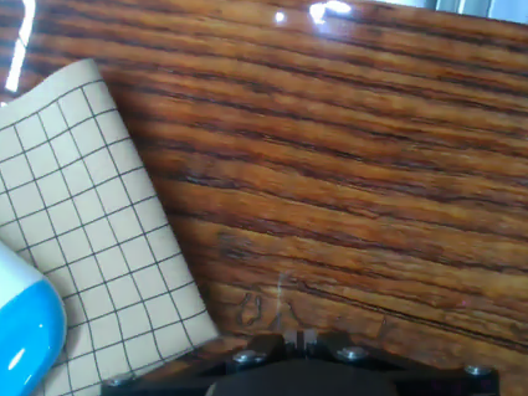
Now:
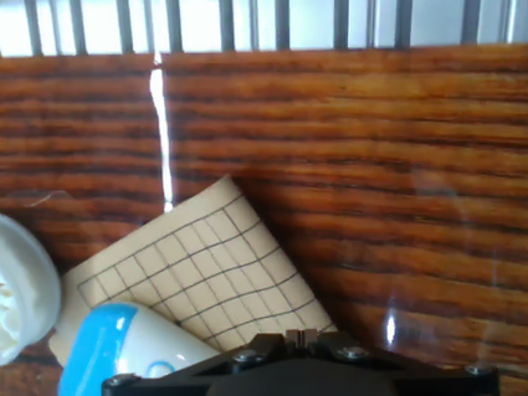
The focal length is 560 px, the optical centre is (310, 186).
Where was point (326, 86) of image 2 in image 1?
[204, 7]
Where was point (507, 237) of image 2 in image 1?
[338, 161]
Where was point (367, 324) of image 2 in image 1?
[202, 241]
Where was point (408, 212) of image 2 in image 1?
[257, 130]
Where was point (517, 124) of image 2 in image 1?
[356, 64]
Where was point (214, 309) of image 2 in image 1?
[36, 215]
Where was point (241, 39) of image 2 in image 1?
out of view
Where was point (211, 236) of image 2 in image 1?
[59, 123]
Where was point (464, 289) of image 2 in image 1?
[296, 208]
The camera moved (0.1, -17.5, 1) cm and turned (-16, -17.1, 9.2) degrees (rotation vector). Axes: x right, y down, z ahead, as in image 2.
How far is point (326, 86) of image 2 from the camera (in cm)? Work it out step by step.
Match in image 1: (204, 7)
Lens distortion: small
With the camera's turn undone = (204, 7) rotated by (16, 17.1, -9.2) degrees = (326, -173)
Parallax in y = -173 − 86 = -259 px
Pixels from centre = -173 − 186 = -359 px
Depth = (focal length × move down − pixels from centre × move ahead) ÷ parallax = (560 × (-17.5) − (-359) × 1) ÷ (-259) = (-9800 − (-359)) ÷ (-259) = -9441 ÷ (-259) = 36.5 cm
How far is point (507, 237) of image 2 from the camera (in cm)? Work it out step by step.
Match in image 1: (338, 161)
Lens distortion: small
With the camera's turn undone = (338, 161) rotated by (16, 17.1, -9.2) degrees = (502, -29)
Parallax in y = -29 − 237 = -266 px
Pixels from centre = -29 − 186 = -215 px
Depth = (focal length × move down − pixels from centre × move ahead) ÷ parallax = (560 × (-17.5) − (-215) × 1) ÷ (-266) = (-9800 − (-215)) ÷ (-266) = -9585 ÷ (-266) = 36.0 cm
